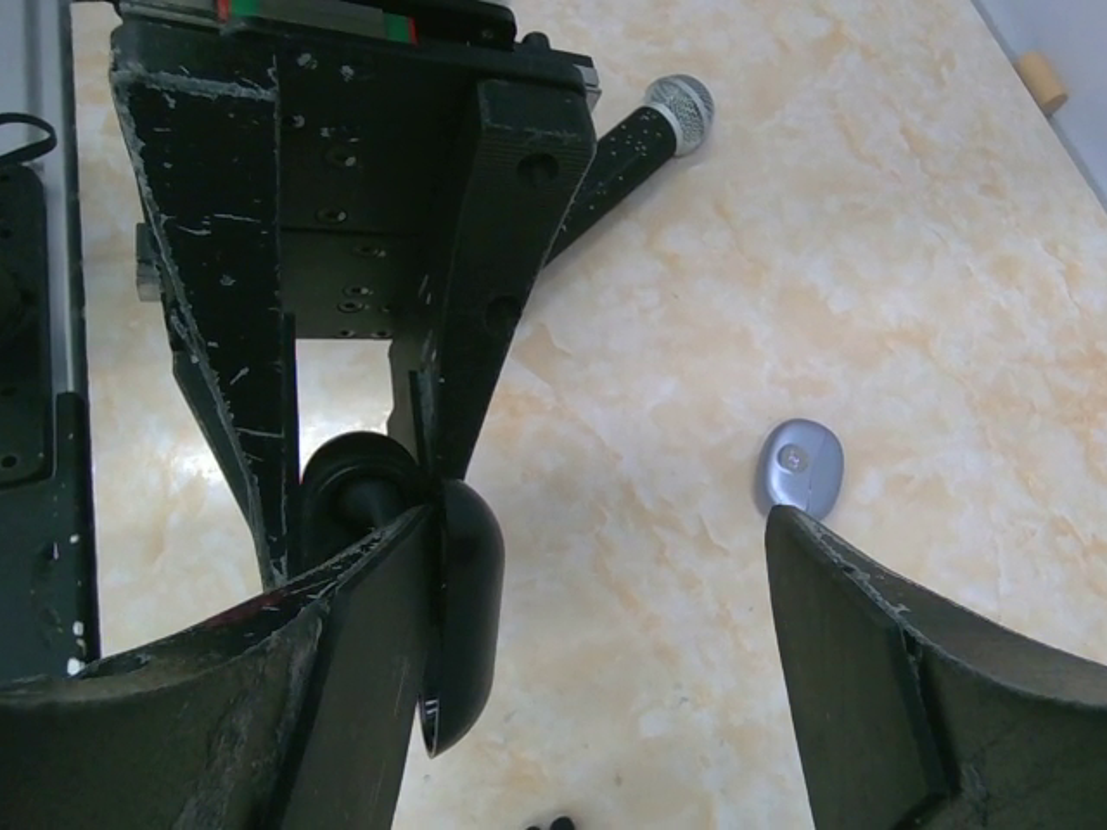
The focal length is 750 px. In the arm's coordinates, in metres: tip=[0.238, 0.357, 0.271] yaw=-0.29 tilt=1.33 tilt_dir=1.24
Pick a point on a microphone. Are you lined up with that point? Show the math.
Microphone: pixel (661, 134)
Where the gripper would land if lowered straight down: (517, 680)
Error right in the picture ≈ 0.068 m
Error up in the picture ≈ 0.333 m
Picture right, in the arm's axes = (cos(yaw), sin(yaw)) = (cos(-0.29), sin(-0.29)) = (0.958, -0.286)
Picture up, in the arm's axes = (-sin(yaw), cos(yaw)) = (0.286, 0.958)
Move = error right × picture right + error up × picture up = 0.068 × (0.958, -0.286) + 0.333 × (0.286, 0.958) = (0.160, 0.300) m
New position = tip + move = (0.238, 0.357) + (0.160, 0.300) = (0.398, 0.657) m
Length of the move = √(0.160² + 0.300²) = 0.340 m
Lined up (within 0.02 m)? 0.340 ≥ 0.02, so no
